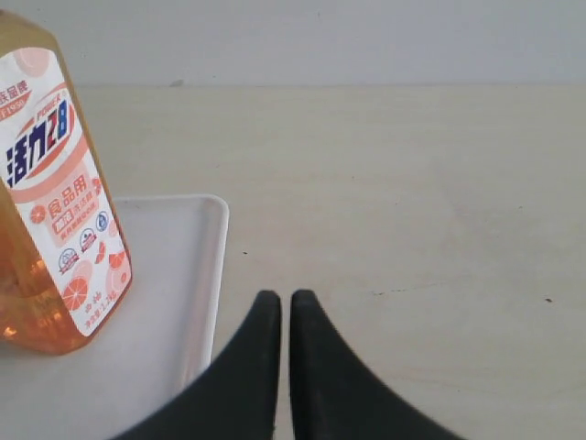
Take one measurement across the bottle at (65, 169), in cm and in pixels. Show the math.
True span ≈ 18.4 cm
Endpoints: (65, 68), (65, 352)
Apparent span = 352 − 68 = 284 px
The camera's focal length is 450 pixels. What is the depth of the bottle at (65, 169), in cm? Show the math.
Distance from the camera = focal length × true span ÷ apparent span = 450 × 18.4 ÷ 284 = 29.2 cm
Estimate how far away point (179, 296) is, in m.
0.354
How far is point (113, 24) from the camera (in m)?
0.642
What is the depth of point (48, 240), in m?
0.255
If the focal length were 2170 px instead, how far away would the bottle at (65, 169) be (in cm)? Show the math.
Distance from the camera = focal length × true span ÷ apparent span = 2170 × 18.4 ÷ 284 = 140.6 cm
